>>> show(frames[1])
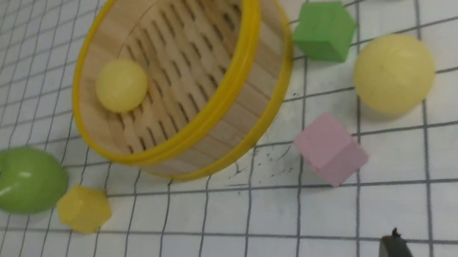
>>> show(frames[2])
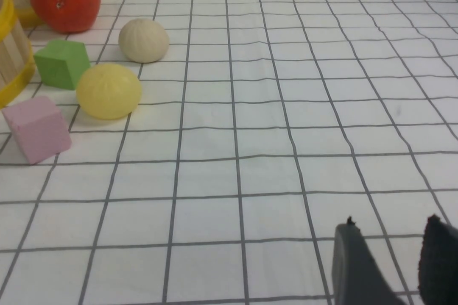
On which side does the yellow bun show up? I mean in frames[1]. right
